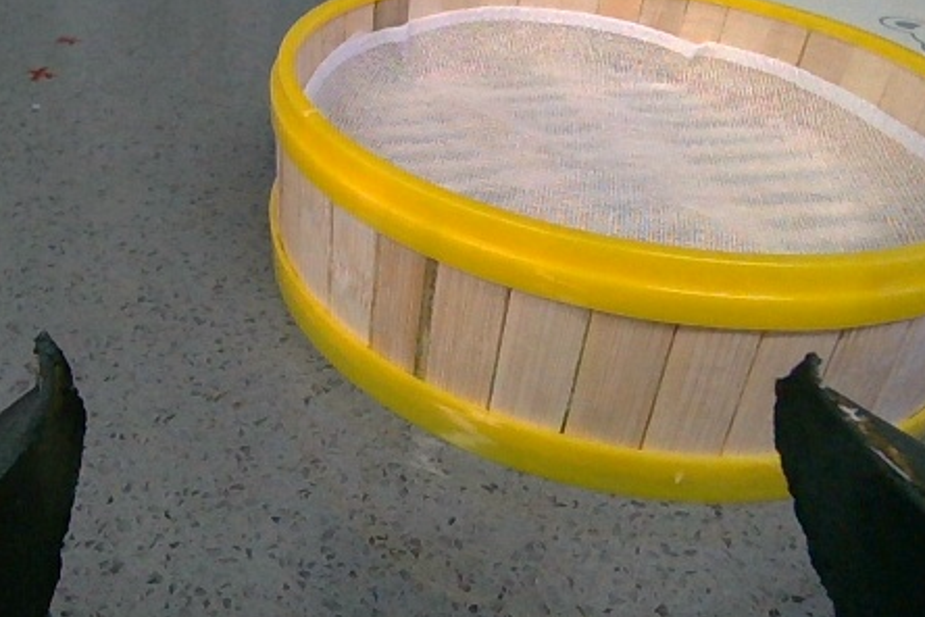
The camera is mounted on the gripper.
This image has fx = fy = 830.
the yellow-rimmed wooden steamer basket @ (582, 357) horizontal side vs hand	Right
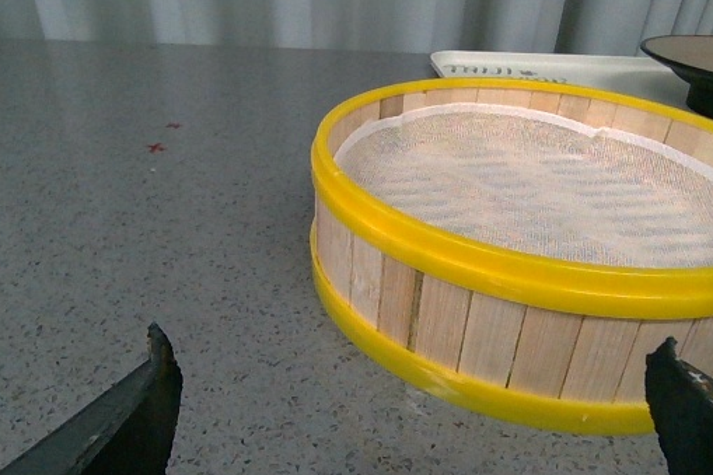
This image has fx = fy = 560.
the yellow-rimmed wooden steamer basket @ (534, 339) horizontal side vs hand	Right
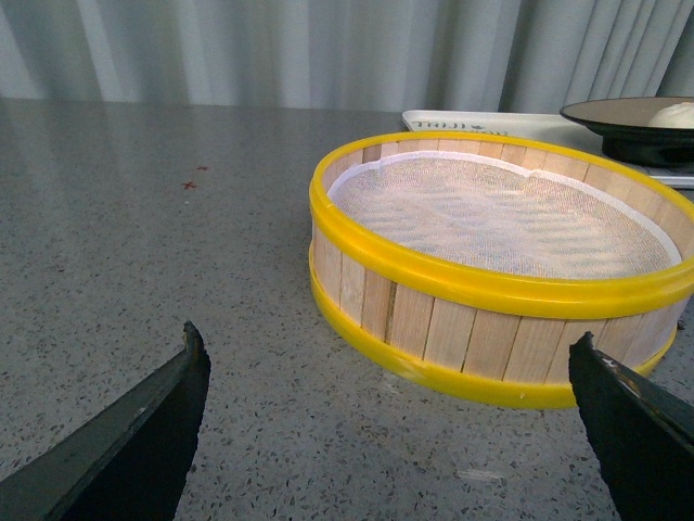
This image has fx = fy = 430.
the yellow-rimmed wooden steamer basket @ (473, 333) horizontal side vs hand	Right
